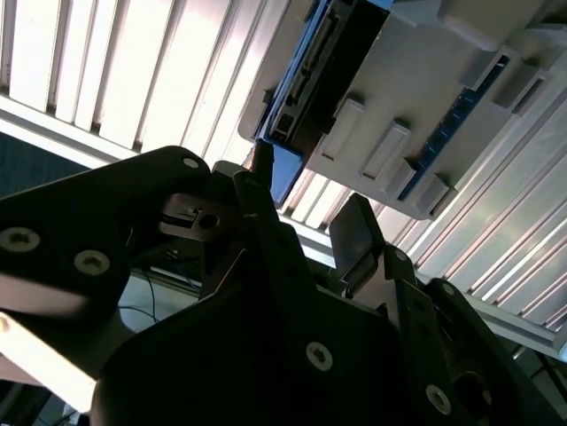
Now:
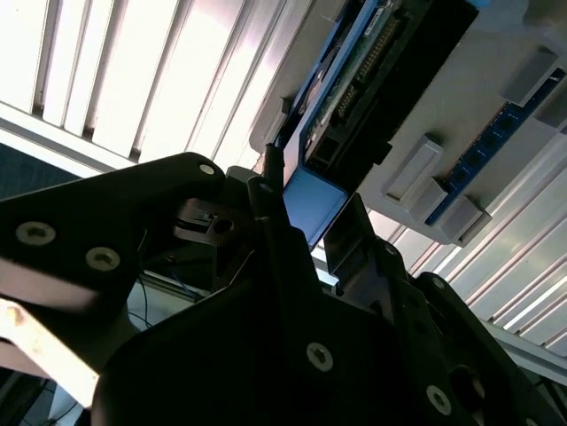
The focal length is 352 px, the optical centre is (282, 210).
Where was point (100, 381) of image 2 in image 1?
on the gripper
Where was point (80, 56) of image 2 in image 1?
[87, 60]
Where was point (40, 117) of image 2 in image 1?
[53, 115]
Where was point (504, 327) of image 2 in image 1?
[482, 299]
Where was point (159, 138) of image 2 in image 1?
[158, 131]
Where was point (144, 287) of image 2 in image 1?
[151, 284]
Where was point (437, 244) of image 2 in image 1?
[414, 220]
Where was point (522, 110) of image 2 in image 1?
[475, 93]
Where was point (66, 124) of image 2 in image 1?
[76, 121]
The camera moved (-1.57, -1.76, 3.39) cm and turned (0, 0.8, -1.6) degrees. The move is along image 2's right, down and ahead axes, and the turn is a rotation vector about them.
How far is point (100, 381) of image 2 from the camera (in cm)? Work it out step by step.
Same point in image 1: it moves with the camera, so can't triangulate
Depth by eye ≈ 5.3 cm
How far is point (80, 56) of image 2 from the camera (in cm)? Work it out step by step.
Same point in image 1: (87, 60)
Lens distortion: small
Without the rotation = (87, 60) rotated by (0, -0.8, 1.6) degrees = (85, 53)
Disparity in x = 85 - 80 = 5 px, too small to triangulate
Depth by eye ≈ 25.5 cm
